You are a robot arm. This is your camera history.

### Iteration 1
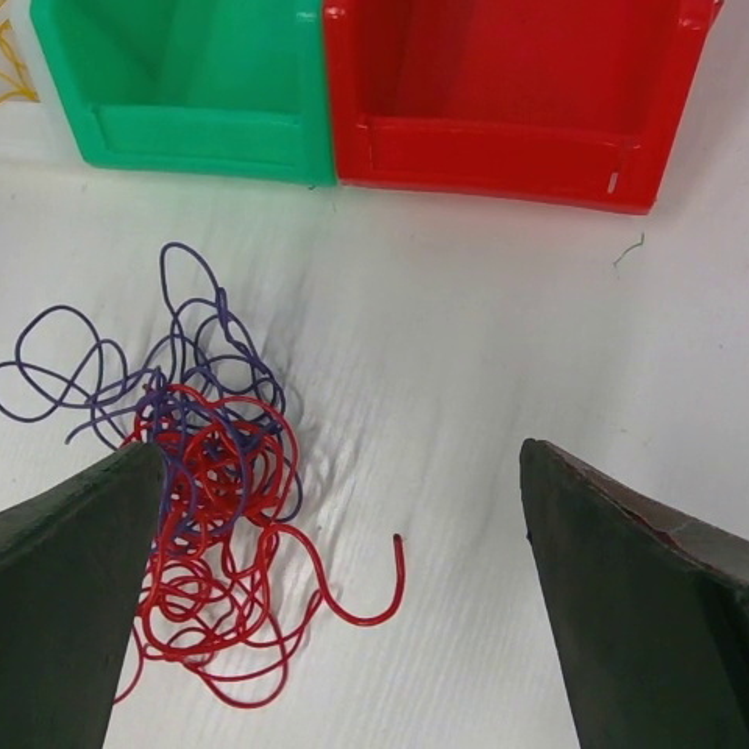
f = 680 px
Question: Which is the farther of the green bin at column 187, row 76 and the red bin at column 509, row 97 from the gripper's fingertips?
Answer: the green bin


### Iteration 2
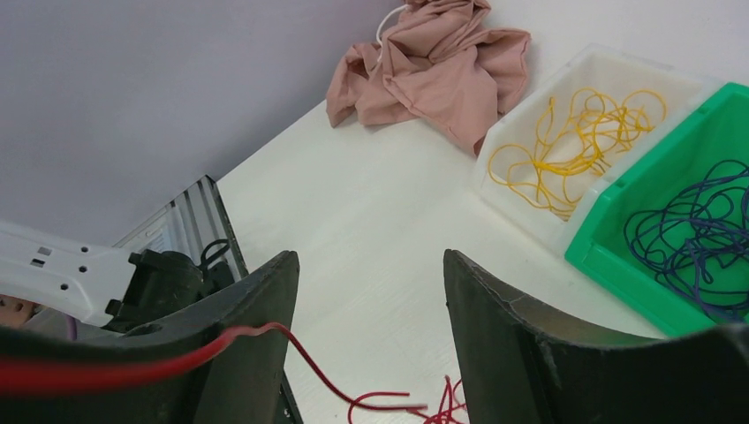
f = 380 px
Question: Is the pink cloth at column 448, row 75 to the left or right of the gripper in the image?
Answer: right

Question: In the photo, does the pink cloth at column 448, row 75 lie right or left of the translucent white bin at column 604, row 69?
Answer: left

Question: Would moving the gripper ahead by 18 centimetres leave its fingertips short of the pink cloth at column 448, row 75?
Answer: yes

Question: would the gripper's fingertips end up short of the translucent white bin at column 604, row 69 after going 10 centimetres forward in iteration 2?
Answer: yes

